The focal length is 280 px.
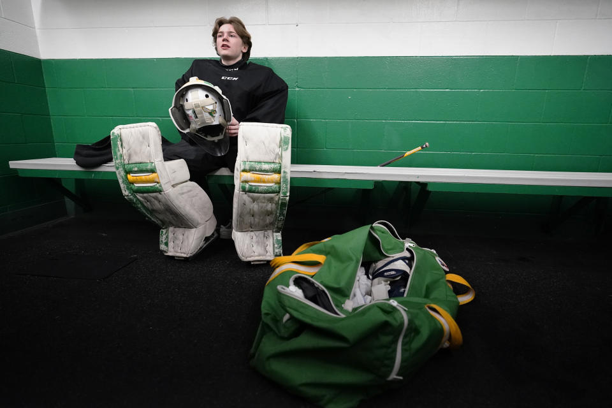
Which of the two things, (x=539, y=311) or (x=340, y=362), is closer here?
(x=340, y=362)

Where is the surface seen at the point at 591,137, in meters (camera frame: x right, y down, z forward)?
(1.89, -0.44, 1.88)

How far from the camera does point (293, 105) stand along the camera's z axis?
2.01m

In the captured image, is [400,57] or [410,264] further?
[400,57]

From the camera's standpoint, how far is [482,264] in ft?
5.20

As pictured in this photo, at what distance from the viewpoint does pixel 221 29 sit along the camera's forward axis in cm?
161

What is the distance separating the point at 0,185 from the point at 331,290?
7.75 ft

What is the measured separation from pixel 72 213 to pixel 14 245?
25.1 inches

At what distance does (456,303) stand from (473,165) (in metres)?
1.38

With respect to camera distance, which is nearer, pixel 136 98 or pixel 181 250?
pixel 181 250

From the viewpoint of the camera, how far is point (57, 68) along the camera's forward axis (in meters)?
2.11

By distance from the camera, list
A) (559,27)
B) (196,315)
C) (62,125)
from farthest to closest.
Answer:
(62,125)
(559,27)
(196,315)

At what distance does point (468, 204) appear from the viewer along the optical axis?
2.08 meters

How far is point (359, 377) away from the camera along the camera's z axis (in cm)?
72

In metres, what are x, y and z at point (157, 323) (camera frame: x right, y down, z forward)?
(-0.55, 0.44, 1.04)

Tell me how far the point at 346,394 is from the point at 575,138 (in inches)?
88.7

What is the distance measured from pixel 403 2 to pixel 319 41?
571 millimetres

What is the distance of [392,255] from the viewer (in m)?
1.21

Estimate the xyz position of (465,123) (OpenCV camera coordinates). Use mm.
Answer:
(1097, -550, 1941)

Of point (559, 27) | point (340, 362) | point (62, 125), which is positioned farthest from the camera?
point (62, 125)

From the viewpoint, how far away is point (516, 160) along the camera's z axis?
1.96m

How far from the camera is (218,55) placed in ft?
6.49

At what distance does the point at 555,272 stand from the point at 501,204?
2.17 ft
